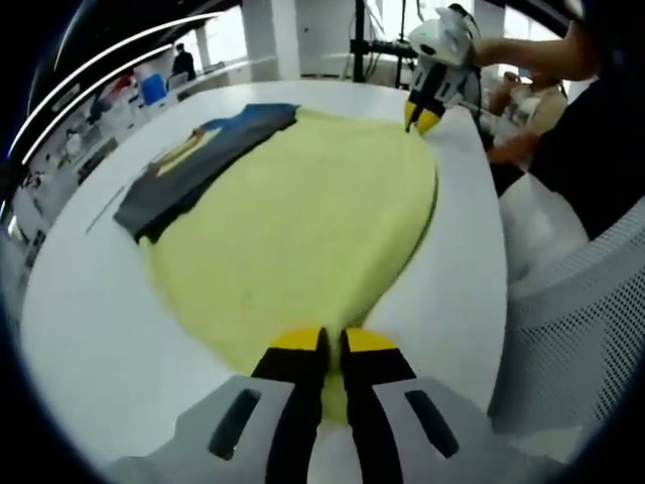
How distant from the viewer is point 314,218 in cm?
17.7

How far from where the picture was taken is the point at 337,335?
11.5 centimetres

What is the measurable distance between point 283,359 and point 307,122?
12.91 inches

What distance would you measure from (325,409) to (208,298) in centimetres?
10.8

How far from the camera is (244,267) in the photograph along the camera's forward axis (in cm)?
14.9

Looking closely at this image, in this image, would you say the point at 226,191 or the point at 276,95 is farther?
the point at 276,95

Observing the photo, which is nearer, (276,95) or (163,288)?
(163,288)

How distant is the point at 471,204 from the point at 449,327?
0.14 metres

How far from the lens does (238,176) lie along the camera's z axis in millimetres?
221

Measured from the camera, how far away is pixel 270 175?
21.7cm

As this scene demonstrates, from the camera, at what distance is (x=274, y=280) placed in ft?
0.47

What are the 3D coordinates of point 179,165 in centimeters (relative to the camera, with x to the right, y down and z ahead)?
(-23.0, -10.9, 25.2)

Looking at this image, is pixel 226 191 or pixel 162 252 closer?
pixel 162 252

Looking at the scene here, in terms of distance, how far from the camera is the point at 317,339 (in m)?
0.10

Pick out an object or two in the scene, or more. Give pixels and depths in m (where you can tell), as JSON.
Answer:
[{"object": "white table", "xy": [81, 303]}, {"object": "white mesh chair", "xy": [574, 333]}, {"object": "large yellow cloth", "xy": [302, 212], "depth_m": 0.182}]

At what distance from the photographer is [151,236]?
0.17 metres

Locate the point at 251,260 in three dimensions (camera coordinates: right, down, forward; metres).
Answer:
(-0.060, 0.017, 0.153)

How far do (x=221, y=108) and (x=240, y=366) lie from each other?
1.929 feet
